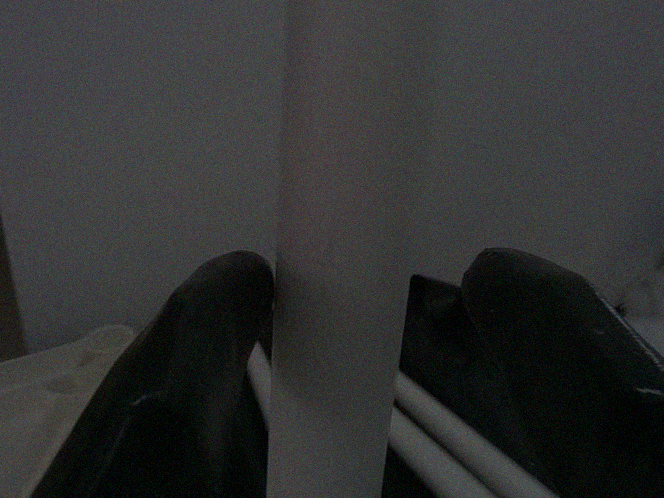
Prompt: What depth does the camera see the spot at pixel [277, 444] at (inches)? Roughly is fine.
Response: It's about 4 inches away.

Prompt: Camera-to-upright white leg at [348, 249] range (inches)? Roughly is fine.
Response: Around 3 inches.

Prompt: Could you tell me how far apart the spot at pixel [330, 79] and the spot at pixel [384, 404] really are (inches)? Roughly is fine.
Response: Around 3 inches.

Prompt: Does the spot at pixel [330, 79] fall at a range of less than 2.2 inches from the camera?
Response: no

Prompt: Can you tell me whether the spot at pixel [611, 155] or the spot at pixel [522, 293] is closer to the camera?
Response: The nearer one is the spot at pixel [522, 293].

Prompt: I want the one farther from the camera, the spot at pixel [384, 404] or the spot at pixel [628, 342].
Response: Farther: the spot at pixel [384, 404]

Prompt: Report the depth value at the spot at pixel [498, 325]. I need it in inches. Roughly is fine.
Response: Roughly 3 inches.

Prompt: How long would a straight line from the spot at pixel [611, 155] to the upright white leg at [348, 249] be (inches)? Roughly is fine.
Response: They're about 39 inches apart.

